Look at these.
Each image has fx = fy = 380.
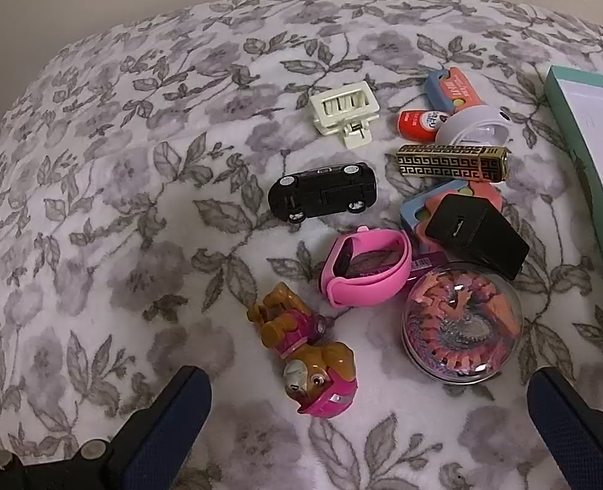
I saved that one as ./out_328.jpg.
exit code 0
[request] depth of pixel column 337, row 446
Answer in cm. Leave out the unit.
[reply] 19.0
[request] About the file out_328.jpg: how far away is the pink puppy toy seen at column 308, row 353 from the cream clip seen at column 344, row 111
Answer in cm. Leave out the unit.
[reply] 19.2
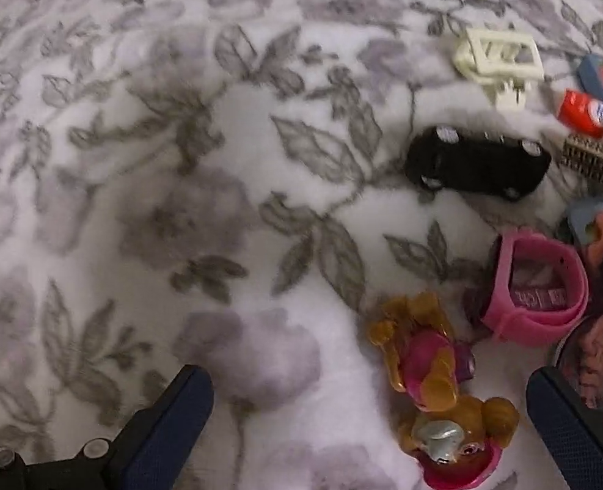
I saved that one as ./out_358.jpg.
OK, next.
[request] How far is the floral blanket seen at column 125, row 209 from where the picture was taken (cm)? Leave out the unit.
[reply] 18.3
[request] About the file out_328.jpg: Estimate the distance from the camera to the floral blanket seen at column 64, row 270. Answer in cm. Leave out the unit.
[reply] 29.5
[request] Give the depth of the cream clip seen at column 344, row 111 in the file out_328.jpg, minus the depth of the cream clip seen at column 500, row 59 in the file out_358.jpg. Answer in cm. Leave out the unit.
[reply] 11.0
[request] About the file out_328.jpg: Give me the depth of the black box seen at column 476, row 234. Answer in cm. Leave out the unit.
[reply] 17.9
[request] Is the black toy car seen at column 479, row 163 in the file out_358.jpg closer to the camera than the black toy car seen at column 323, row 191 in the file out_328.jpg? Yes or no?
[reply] yes
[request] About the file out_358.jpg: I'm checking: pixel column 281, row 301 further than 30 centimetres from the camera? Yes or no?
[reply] no
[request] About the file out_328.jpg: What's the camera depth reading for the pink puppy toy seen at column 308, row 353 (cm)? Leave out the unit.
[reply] 18.8
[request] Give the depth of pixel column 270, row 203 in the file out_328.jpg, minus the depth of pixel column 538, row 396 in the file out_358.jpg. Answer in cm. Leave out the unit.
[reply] 17.0
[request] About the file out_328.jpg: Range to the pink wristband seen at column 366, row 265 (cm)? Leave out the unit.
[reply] 24.1
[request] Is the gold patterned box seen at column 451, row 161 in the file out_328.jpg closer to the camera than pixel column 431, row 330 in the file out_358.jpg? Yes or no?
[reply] no
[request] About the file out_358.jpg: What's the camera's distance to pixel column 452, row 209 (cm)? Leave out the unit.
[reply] 17.2
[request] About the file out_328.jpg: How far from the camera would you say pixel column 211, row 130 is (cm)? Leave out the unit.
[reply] 33.6
